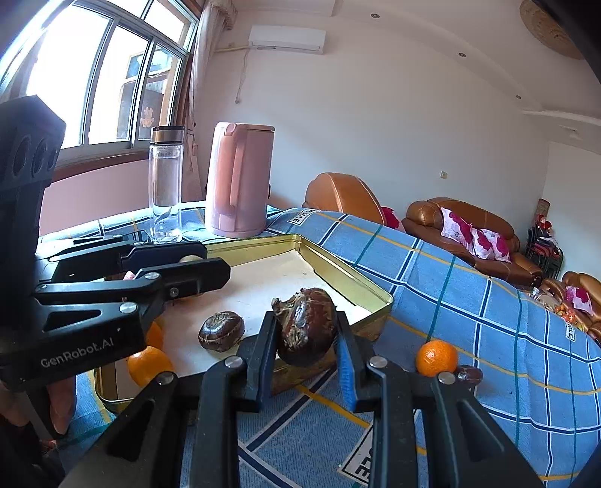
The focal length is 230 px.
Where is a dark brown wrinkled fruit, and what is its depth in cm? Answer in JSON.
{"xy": [305, 317], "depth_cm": 9.8}
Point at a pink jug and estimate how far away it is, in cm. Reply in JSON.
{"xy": [240, 155], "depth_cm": 36.2}
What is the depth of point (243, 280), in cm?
29.9
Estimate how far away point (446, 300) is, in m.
0.31
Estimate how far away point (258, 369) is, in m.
0.07
